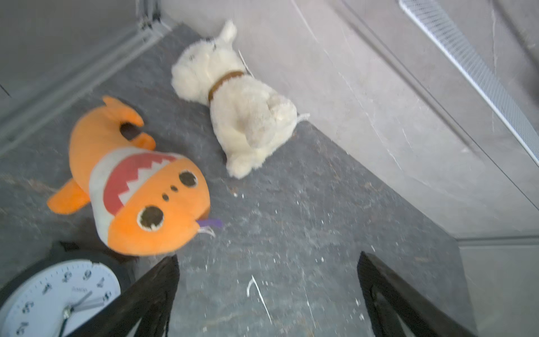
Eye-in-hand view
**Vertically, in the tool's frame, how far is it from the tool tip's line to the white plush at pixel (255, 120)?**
Up by 1.4 cm.

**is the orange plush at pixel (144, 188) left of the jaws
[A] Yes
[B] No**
A

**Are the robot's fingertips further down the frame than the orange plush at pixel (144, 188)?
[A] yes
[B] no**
A

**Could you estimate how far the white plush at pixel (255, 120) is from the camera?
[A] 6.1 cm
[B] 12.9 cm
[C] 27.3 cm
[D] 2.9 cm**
C

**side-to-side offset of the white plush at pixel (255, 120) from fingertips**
Left by 2.0 cm.

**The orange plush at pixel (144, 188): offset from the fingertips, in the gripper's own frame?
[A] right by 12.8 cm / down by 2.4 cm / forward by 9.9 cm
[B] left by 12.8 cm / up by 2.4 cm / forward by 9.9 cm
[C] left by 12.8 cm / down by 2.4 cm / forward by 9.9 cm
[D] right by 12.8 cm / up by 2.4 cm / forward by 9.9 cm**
C

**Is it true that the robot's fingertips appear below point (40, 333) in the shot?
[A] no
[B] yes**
A

